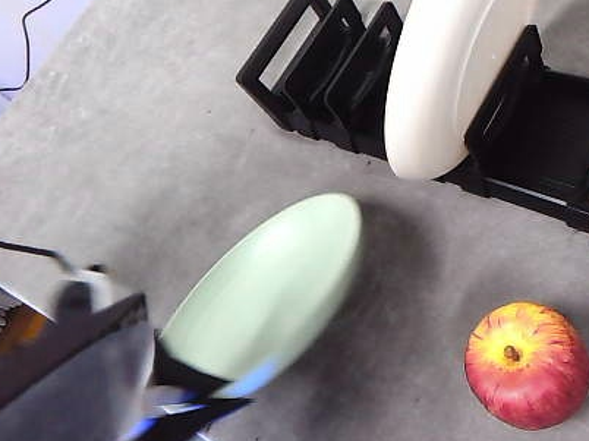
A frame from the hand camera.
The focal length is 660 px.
To tow the apple toward the nearer side edge of the picture, do you pull it left?
(A) yes
(B) no
Answer: (B) no
Imagine wiping the image blank with a sideways stroke beginning at the right border. Does the apple vanish ahead of the centre point?
(A) no
(B) yes
Answer: (B) yes
If the image were cropped to keep only x >= width / 2, would the part of the black plate rack seen at 548,132 be cut out?
(A) yes
(B) no
Answer: (B) no
If the image were rotated by four quarter turns, would the black plate rack seen at 548,132 sit on the left or right?
(A) right
(B) left
Answer: (A) right
